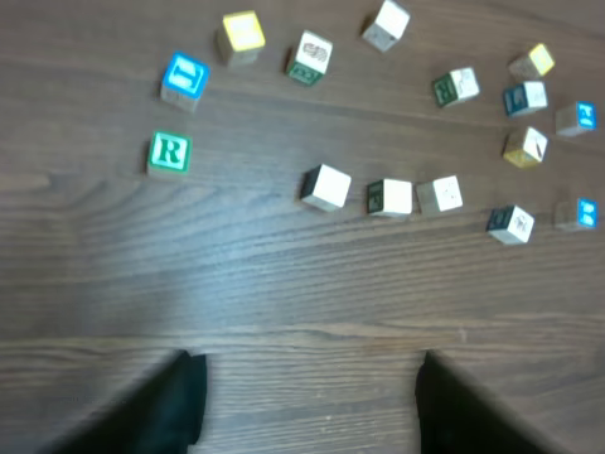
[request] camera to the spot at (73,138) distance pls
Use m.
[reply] 0.318 metres from the camera.
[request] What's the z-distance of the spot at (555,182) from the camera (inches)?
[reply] 20.2 inches, roughly.
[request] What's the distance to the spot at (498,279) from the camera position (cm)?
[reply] I'd estimate 46.2 centimetres.
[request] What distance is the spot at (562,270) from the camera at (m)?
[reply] 0.501 metres or so.
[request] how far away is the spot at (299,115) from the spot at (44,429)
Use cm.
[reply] Straight line: 33.0 centimetres.
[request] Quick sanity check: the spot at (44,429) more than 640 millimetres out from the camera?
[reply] Nope.
